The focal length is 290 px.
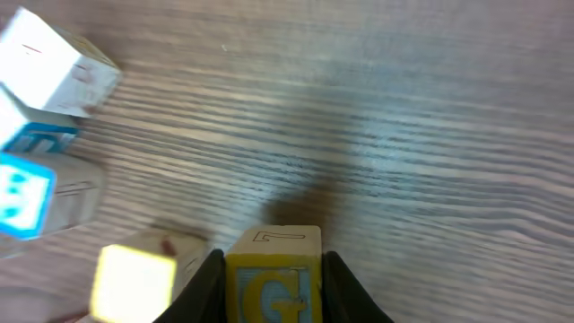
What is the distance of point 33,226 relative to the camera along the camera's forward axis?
11.9cm

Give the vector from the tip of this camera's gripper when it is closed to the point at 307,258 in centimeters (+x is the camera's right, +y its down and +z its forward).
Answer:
(0.6, -0.8, -1.7)

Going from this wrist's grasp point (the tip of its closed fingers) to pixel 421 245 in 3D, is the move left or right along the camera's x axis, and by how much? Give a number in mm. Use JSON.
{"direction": "right", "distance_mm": 61}

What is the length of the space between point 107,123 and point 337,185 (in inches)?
4.71

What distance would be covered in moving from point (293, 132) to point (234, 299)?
0.083 m

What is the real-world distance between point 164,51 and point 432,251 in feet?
0.514

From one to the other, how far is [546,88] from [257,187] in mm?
130

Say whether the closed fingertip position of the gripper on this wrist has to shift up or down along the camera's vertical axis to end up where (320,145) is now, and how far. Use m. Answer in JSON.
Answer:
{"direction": "up", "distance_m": 0.041}

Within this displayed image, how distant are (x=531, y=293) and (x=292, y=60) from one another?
0.144 m

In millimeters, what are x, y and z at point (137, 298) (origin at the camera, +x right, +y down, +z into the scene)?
(-56, 53, 111)

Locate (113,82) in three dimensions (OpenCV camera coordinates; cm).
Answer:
(-8.5, -3.9, 14.3)

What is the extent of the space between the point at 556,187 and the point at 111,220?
0.670ft

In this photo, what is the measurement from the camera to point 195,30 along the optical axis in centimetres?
14.1

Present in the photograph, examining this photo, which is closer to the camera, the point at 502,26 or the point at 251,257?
the point at 251,257

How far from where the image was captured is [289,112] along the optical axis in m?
0.135

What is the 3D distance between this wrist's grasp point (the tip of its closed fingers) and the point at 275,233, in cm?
1.2

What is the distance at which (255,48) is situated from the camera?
0.137 metres

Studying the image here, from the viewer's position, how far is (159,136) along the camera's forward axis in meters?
0.144

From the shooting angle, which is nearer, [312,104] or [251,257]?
[251,257]

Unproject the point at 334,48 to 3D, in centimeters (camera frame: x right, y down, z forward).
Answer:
(2.3, -5.1, 13.2)

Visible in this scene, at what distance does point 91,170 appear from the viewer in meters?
0.140

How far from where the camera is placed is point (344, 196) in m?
0.132

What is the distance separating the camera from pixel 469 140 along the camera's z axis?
124 mm

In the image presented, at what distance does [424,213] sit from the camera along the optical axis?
5.00 inches
